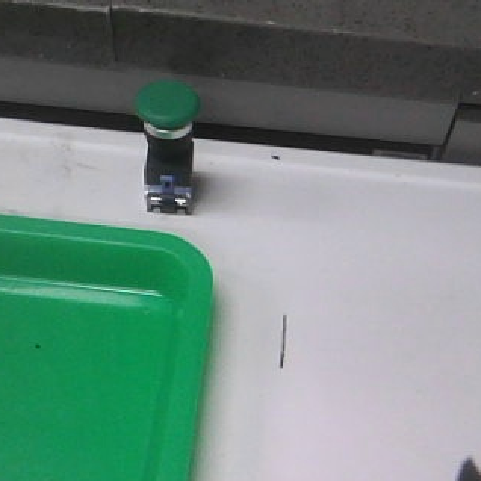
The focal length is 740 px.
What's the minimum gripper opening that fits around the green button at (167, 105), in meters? Somewhere near 0.04 m.
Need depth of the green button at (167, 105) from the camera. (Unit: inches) The green button at (167, 105) sits about 17 in away.
